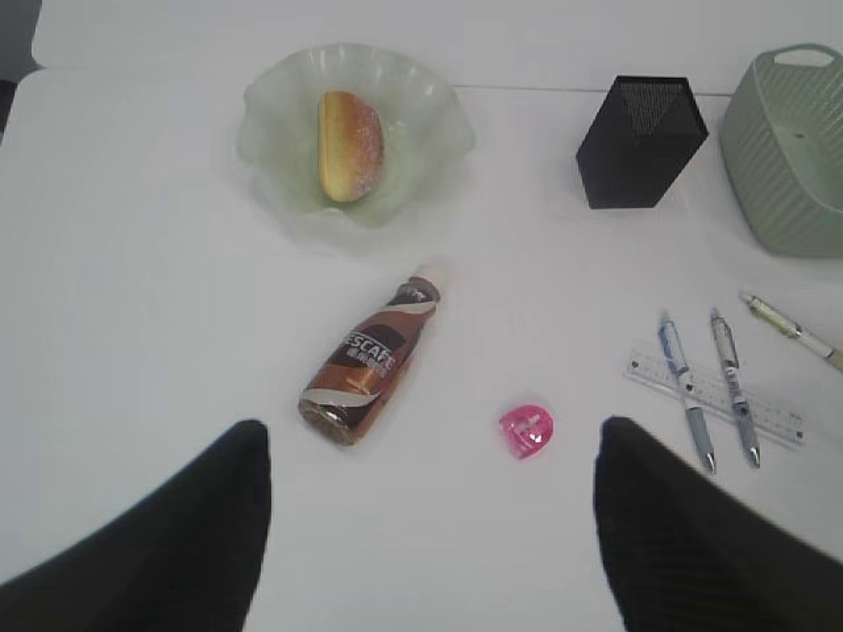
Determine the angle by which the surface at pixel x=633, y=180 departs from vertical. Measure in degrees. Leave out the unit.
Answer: 0
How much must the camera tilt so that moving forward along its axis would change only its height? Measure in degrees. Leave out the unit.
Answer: 28
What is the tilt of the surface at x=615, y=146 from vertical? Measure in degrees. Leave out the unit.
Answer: 0
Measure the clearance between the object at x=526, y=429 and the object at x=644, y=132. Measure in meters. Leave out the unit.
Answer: 0.23
